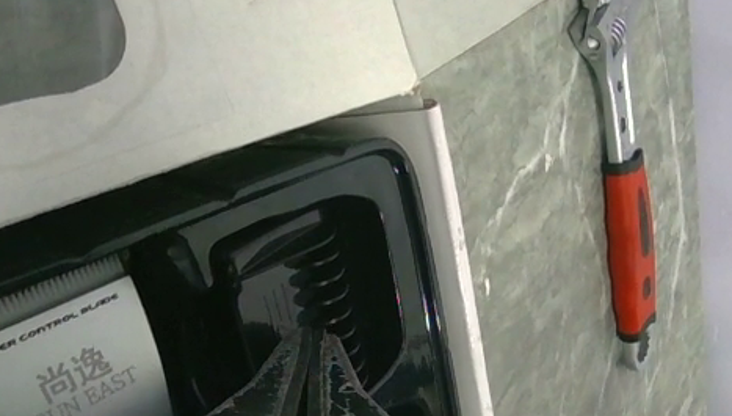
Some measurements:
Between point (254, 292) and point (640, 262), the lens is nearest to point (254, 292).
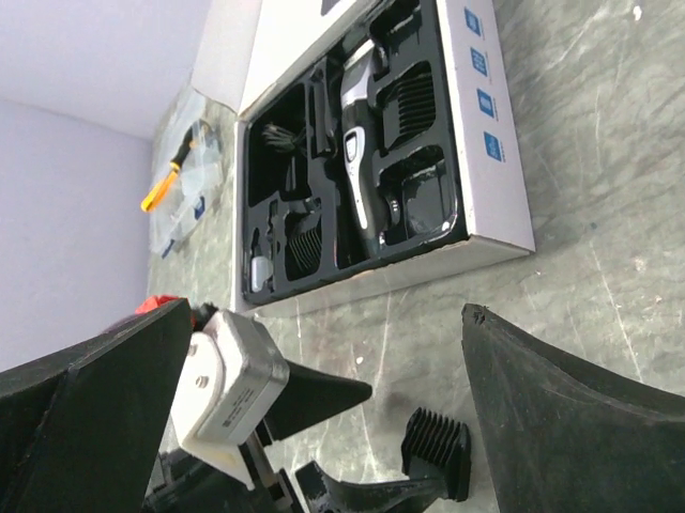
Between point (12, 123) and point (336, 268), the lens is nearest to point (336, 268).
